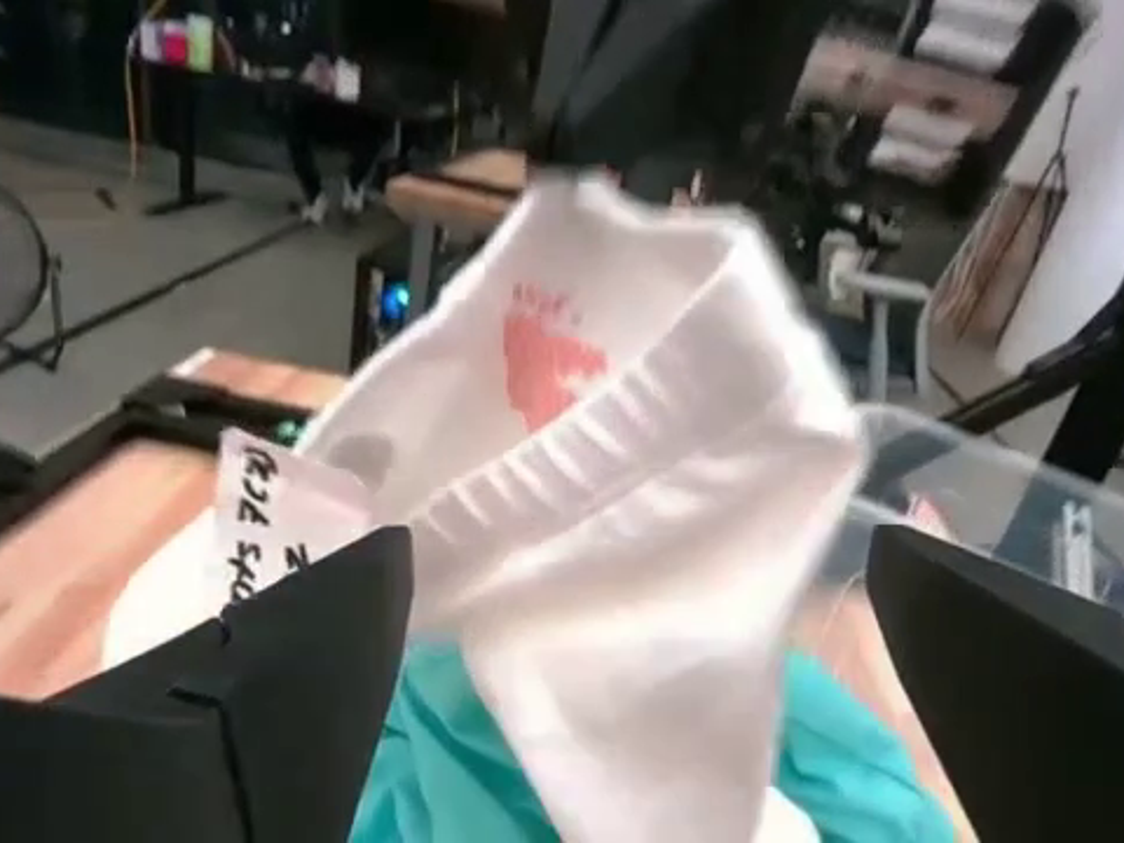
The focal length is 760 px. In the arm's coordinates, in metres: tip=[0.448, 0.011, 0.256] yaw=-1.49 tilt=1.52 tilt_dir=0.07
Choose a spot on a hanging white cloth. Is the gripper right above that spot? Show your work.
Hanging white cloth: pixel (626, 469)
Where the gripper would land: below the picture
Offset right in the picture ≈ -0.003 m
Offset up in the picture ≈ 0.022 m
Picture right, in the arm's axes = (cos(yaw), sin(yaw)) = (cos(-1.49), sin(-1.49)) = (0.081, -0.997)
Picture up, in the arm's axes = (-sin(yaw), cos(yaw)) = (0.997, 0.081)
Move = offset right × picture right + offset up × picture up = -0.003 × (0.081, -0.997) + 0.022 × (0.997, 0.081) = (0.022, 0.005) m
New position = tip + move = (0.448, 0.011) + (0.022, 0.005) = (0.470, 0.016) m
Distance to move = √(0.022² + 0.005²) = 0.023 m
Lined up (within 0.02 m)? 0.023 ≥ 0.02, so no
